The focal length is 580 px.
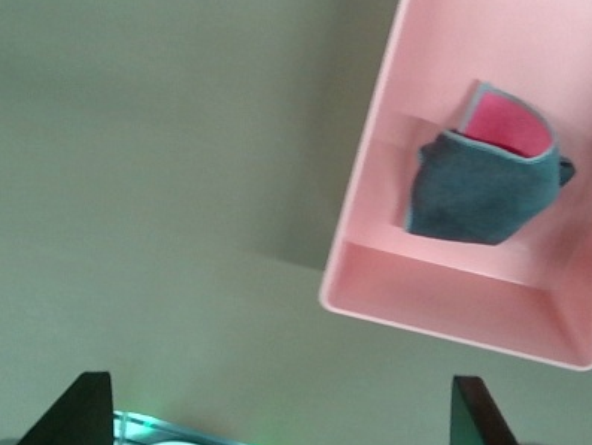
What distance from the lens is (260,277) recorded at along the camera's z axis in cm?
60.1

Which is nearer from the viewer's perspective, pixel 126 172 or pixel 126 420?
pixel 126 172

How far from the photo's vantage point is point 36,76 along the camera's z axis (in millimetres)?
528

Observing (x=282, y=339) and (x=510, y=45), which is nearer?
(x=510, y=45)

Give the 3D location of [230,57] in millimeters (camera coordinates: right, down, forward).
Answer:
(-57, -143, 496)

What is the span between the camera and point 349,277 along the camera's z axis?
523 millimetres

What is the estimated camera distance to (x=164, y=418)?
717mm

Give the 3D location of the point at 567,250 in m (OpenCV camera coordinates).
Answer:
(0.259, 0.026, 0.540)

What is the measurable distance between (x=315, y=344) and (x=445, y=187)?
24.6cm

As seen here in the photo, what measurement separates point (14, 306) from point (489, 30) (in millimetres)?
573

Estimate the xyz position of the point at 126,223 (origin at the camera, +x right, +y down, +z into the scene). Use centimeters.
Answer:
(-17.0, 0.0, 59.1)

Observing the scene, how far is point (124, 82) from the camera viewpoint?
520 mm

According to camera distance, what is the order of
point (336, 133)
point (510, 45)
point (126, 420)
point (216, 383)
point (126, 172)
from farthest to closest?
point (126, 420), point (216, 383), point (126, 172), point (336, 133), point (510, 45)

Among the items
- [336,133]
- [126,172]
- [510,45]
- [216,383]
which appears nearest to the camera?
[510,45]

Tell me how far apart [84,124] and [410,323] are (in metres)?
0.348

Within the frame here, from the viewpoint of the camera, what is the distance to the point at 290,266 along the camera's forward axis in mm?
590

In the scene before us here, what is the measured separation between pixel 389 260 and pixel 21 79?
382 millimetres

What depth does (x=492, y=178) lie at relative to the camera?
442mm

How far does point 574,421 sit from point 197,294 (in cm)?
43.6

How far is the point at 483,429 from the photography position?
0.122 meters

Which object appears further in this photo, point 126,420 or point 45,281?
point 126,420

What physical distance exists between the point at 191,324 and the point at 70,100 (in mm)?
265

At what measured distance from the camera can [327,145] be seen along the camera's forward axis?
0.524 m
